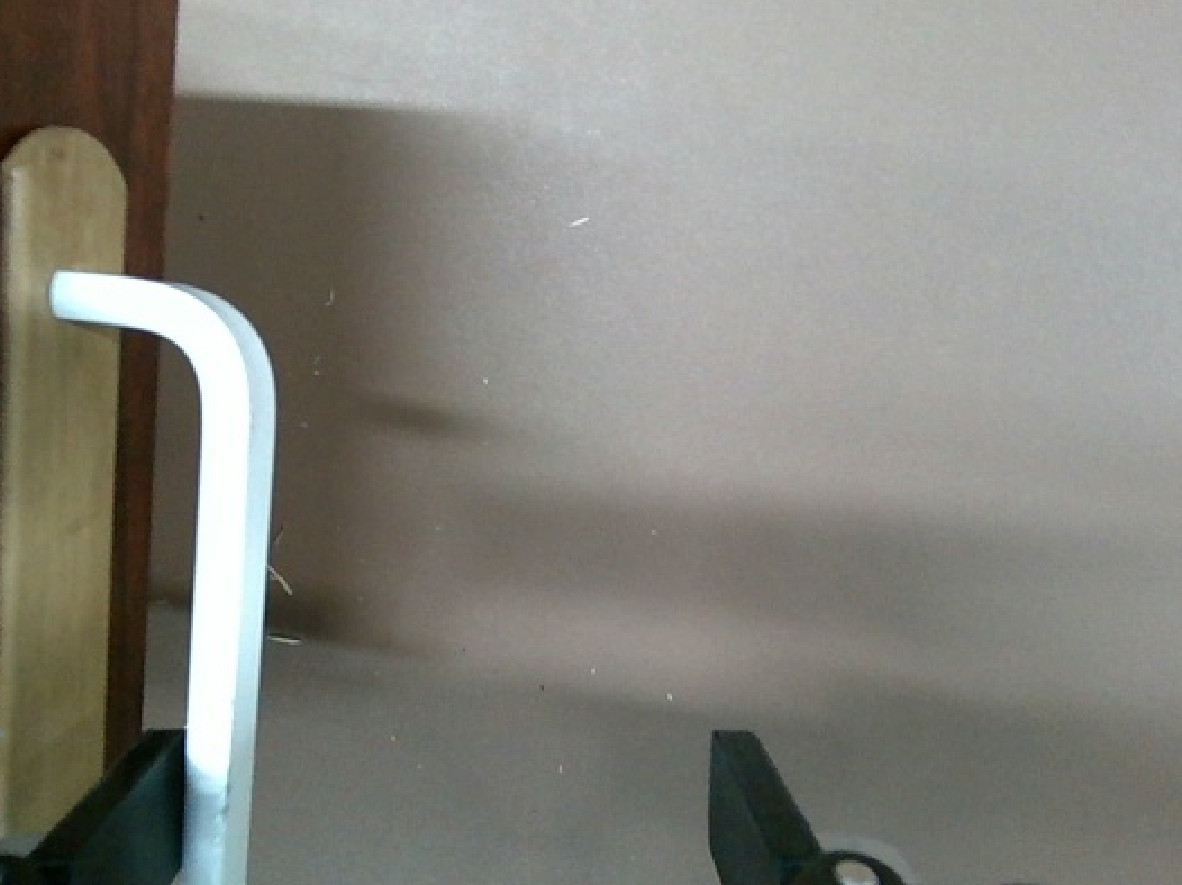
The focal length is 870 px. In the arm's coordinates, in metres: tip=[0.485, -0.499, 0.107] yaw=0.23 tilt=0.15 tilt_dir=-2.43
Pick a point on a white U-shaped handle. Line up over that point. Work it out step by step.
White U-shaped handle: at (216, 338)
Spot straight below the gripper: (532, 564)
Error right in the image ≈ -0.030 m
Error up in the image ≈ 0.080 m
Image right, in the arm's axes = (cos(yaw), sin(yaw)) = (cos(0.23), sin(0.23)) = (0.974, 0.228)
Image up, in the arm's axes = (-sin(yaw), cos(yaw)) = (-0.228, 0.974)
Move = error right · image right + error up · image up = -0.030 · (0.974, 0.228) + 0.080 · (-0.228, 0.974) = (-0.047, 0.071) m
Target = tip + move = (0.485, -0.499) + (-0.047, 0.071) = (0.438, -0.428) m
Length of the move = √((-0.047)² + 0.071²) = 0.085 m
Lined up already (within 0.02 m)? 0.085 ≥ 0.02, so no
